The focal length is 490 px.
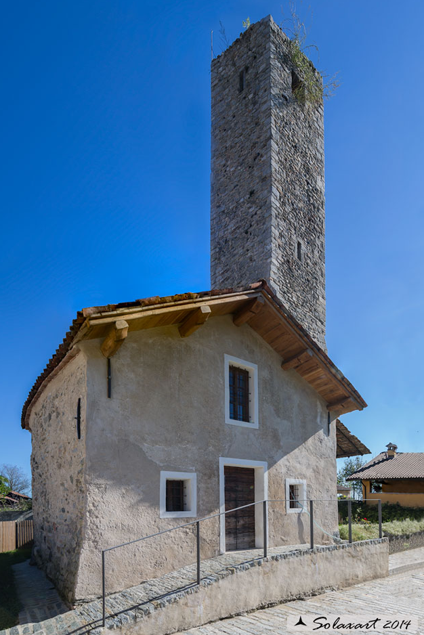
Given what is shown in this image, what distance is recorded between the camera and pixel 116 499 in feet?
25.5

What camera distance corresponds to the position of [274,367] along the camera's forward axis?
11570 mm

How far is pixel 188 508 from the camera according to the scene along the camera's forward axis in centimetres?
895

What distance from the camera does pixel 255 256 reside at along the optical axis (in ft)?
55.3

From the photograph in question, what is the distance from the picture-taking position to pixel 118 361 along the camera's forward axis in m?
8.30

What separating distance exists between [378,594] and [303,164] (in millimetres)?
14405

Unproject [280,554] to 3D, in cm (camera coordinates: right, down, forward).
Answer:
(124, 427, 897)

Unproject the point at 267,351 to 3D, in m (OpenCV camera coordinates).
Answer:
(1.30, 0.78, 11.50)

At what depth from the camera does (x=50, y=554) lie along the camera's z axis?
30.1ft

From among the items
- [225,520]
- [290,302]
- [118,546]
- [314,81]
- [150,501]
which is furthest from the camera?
[314,81]

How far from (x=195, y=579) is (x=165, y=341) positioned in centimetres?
392

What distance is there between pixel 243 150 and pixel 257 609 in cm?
1494

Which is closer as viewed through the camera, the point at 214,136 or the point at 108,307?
the point at 108,307

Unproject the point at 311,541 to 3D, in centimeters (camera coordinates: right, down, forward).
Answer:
(191, 433, 959)

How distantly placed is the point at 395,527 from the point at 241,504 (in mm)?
9283

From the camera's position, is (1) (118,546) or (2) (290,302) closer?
(1) (118,546)

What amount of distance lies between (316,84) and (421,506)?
1959 centimetres

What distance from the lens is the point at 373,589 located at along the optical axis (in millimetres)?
10381

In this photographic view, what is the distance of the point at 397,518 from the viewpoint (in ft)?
68.7

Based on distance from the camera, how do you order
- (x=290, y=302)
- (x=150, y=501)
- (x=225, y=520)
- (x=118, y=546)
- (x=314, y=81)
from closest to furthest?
1. (x=118, y=546)
2. (x=150, y=501)
3. (x=225, y=520)
4. (x=290, y=302)
5. (x=314, y=81)

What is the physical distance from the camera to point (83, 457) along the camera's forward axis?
7.71 metres

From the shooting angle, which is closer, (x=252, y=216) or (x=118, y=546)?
(x=118, y=546)

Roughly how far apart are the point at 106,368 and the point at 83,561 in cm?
285
